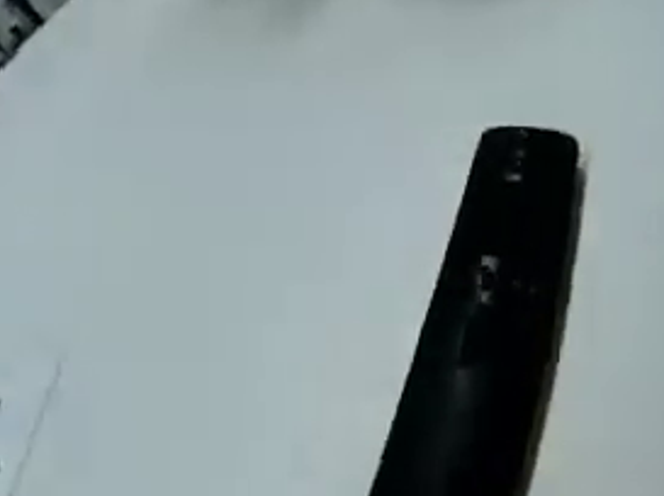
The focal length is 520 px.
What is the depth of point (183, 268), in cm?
20.9
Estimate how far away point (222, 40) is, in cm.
31.2
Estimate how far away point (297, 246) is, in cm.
19.6
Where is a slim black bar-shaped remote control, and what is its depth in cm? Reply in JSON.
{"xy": [453, 470], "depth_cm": 12.9}
